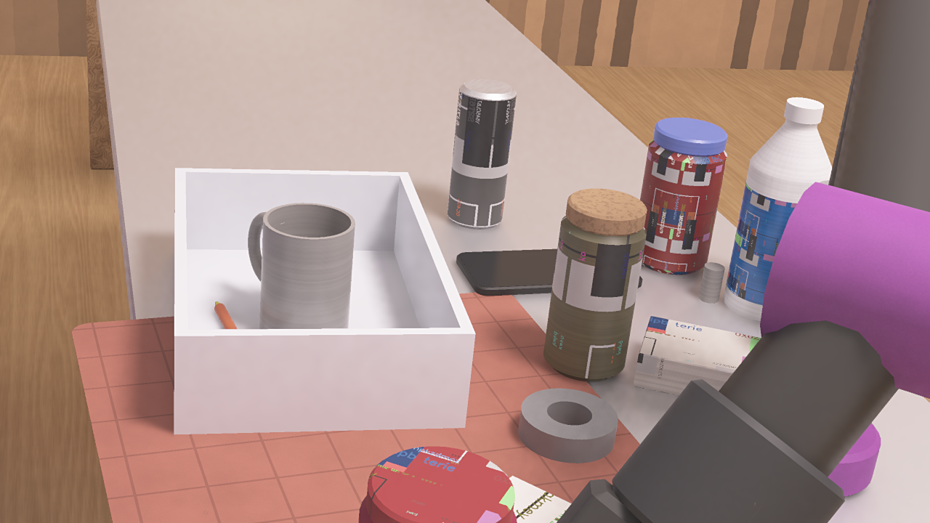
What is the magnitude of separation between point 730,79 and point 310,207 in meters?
3.303

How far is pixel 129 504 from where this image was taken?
0.819m

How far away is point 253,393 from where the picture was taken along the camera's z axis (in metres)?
0.892

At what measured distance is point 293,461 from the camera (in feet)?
2.881

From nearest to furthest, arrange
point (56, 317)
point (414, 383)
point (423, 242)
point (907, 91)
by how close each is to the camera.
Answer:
1. point (907, 91)
2. point (414, 383)
3. point (423, 242)
4. point (56, 317)

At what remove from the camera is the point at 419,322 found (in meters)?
1.064

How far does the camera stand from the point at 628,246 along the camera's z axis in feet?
3.165

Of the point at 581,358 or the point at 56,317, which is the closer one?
the point at 581,358

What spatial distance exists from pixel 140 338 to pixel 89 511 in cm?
93.2

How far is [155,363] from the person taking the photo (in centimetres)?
97.7

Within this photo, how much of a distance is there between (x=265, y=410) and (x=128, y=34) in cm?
98.0

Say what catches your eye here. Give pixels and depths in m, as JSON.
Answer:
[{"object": "mug", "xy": [303, 266], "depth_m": 0.983}, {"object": "cap", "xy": [711, 282], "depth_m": 1.154}]

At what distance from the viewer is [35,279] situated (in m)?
2.474

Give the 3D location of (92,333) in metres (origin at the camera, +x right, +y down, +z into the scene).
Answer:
(-0.282, 0.054, 1.009)

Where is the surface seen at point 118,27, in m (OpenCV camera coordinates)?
(-0.460, -0.311, 1.768)

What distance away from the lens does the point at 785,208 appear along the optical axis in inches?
43.11

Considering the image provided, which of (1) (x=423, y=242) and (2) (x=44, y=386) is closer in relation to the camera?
(1) (x=423, y=242)

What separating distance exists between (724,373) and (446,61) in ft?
2.886
